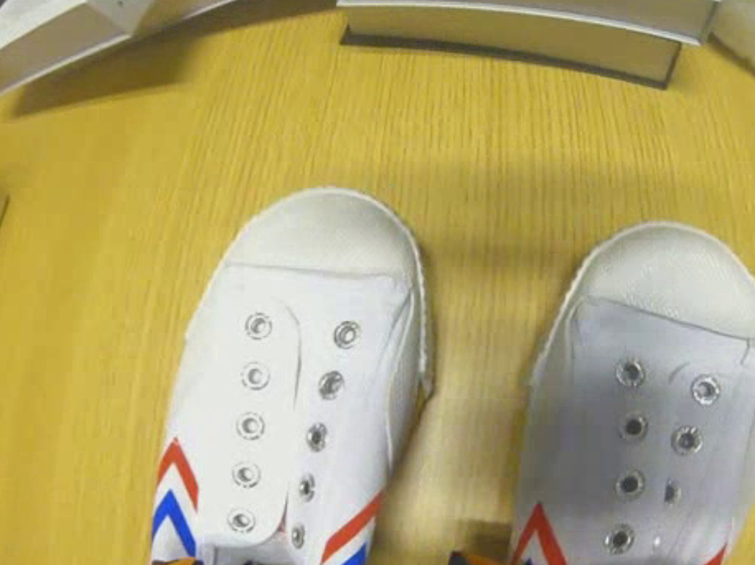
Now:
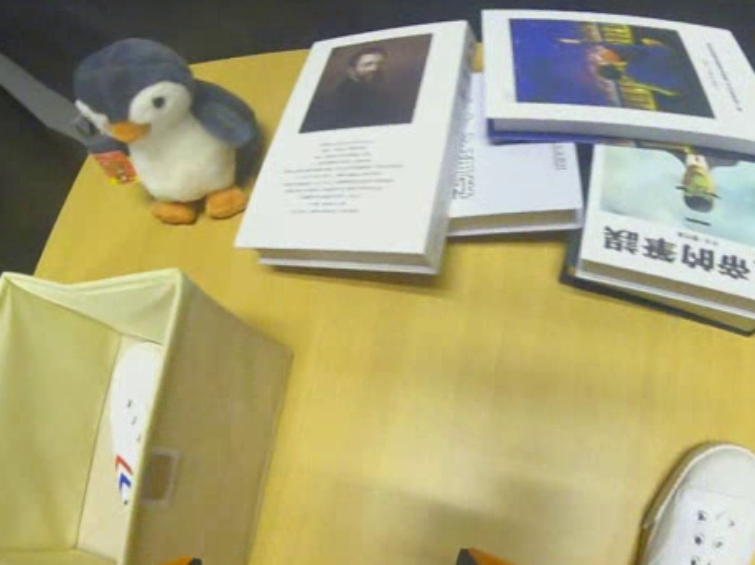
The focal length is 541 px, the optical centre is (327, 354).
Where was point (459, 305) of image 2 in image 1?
[199, 95]
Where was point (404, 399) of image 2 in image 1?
[118, 228]
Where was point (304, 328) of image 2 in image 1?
[26, 169]
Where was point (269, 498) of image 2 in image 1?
out of view
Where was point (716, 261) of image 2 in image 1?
out of view
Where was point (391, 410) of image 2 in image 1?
[101, 246]
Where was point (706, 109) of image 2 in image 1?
out of view
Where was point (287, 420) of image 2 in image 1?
out of view
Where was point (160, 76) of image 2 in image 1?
out of view
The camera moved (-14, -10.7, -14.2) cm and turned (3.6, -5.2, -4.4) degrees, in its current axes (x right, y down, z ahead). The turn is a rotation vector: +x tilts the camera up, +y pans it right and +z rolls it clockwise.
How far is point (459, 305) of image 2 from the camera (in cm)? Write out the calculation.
In image 1: (199, 95)
Lens distortion: too large to triangulate
Depth by eye ≈ 42.4 cm
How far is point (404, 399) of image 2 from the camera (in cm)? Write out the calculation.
In image 1: (118, 228)
Lens distortion: too large to triangulate
Depth by eye ≈ 41.6 cm
